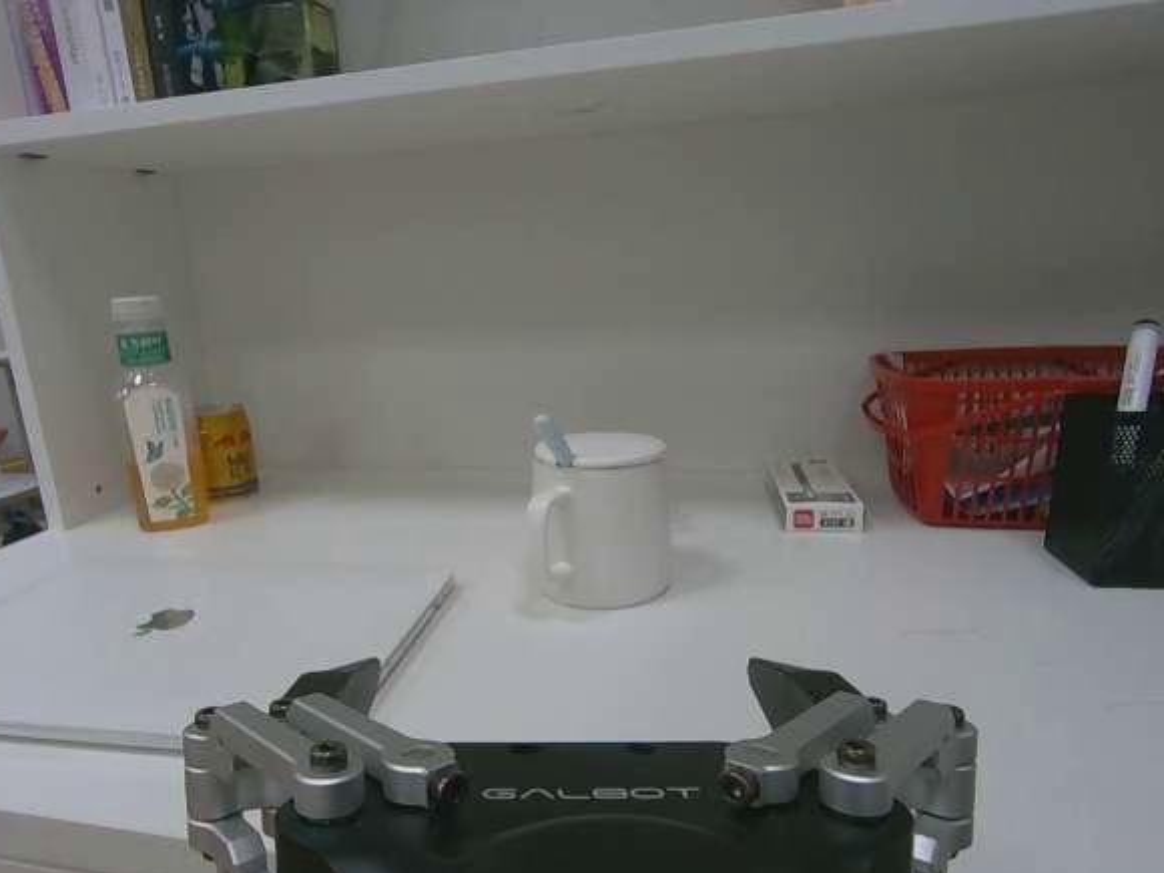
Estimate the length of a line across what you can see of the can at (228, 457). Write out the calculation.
Physical size ≈ 8.6 cm
Endpoints: (221, 406), (234, 493)
Size in pixels = √((234 - 221)² + (493 - 406)²) = 88 px
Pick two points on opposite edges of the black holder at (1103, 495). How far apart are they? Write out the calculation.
Physical size ≈ 11.5 cm
Endpoints: (1103, 396), (1103, 585)
Size in pixels = 585 - 396 = 189 px
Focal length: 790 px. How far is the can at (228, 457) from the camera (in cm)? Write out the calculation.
Depth = focal length × physical size / size in pixels = 790 × 8.6 / 88 = 77.2 cm
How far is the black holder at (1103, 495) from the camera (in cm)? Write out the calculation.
Depth = focal length × physical size / size in pixels = 790 × 11.5 / 189 = 48.1 cm
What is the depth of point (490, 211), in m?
0.777
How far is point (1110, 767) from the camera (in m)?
0.319
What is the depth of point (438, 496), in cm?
75.7
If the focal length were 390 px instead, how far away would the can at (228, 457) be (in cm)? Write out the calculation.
Depth = focal length × physical size / size in pixels = 390 × 8.6 / 88 = 38.1 cm
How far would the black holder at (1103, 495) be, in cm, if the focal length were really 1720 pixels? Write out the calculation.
Depth = focal length × physical size / size in pixels = 1720 × 11.5 / 189 = 104.7 cm
